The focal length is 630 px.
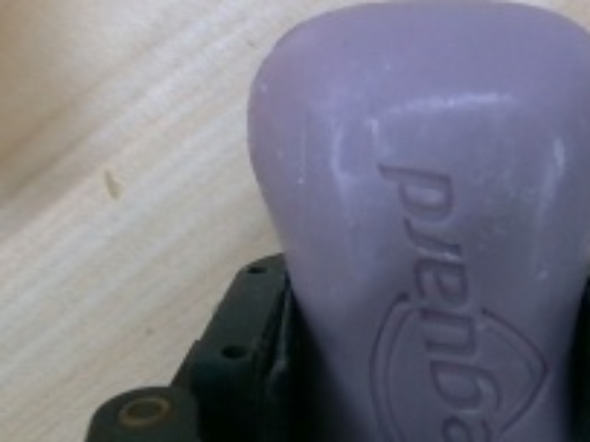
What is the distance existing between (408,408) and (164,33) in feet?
0.303

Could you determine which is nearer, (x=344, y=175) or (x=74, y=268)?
(x=344, y=175)

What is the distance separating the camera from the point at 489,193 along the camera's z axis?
0.072m

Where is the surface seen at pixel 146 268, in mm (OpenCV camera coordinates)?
(-31, 11, 140)

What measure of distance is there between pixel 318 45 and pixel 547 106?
1.12 inches

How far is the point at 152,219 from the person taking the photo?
0.139 meters

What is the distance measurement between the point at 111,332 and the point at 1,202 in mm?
36

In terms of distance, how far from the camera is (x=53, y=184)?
140 millimetres

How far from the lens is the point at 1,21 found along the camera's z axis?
137mm

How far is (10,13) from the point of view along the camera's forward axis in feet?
0.447

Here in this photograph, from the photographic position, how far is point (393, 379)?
3.04 inches

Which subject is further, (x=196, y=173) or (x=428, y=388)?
(x=196, y=173)

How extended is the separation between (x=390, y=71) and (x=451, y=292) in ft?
0.089

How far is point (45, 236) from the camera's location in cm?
14.1

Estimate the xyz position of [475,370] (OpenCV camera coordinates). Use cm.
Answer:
(2.2, 1.9, 7.6)

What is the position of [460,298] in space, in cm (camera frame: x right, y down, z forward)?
(2.0, 0.9, 7.4)

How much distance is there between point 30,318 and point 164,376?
0.031 meters

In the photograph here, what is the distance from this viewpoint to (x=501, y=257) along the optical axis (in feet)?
0.240

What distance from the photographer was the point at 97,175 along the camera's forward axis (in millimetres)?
139

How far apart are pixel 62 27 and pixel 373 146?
89 millimetres

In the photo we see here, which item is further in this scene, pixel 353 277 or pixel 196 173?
pixel 196 173
